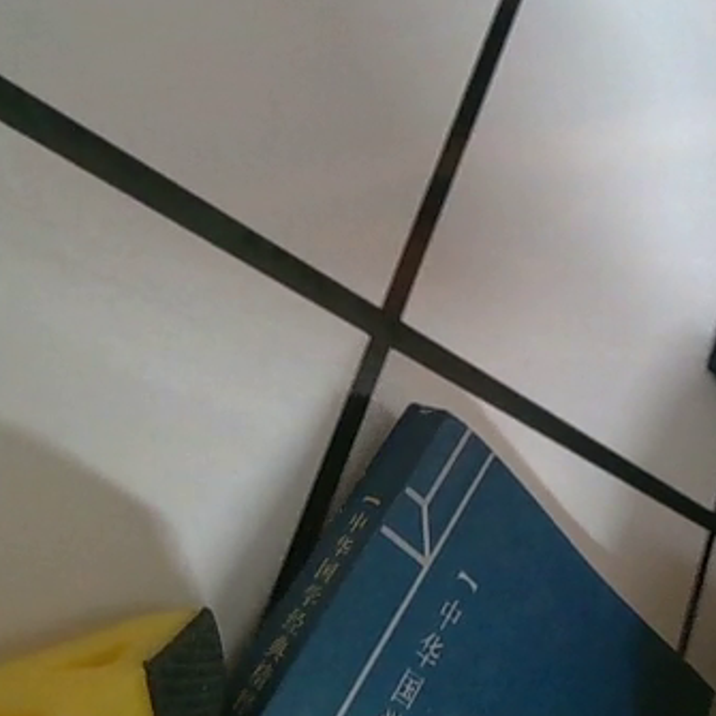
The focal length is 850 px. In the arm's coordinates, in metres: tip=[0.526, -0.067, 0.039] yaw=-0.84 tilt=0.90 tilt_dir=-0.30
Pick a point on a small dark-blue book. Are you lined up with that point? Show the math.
Small dark-blue book: at (458, 697)
Where the gripper would land if it went straight down: (404, 629)
Error right in the picture ≈ 0.010 m
Error up in the picture ≈ -0.012 m
Picture right, in the arm's axes = (cos(yaw), sin(yaw)) = (cos(-0.84), sin(-0.84)) = (0.667, -0.745)
Picture up, in the arm's axes = (-sin(yaw), cos(yaw)) = (0.745, 0.667)
Move = error right · picture right + error up · picture up = 0.010 · (0.667, -0.745) + (-0.012) · (0.745, 0.667) = (-0.002, -0.015) m
Goal = tip + move = (0.526, -0.067) + (-0.002, -0.015) = (0.524, -0.082) m
Length of the move = √((-0.002)² + (-0.015)²) = 0.015 m
Lined up (within 0.02 m)? 0.015 < 0.02, so yes
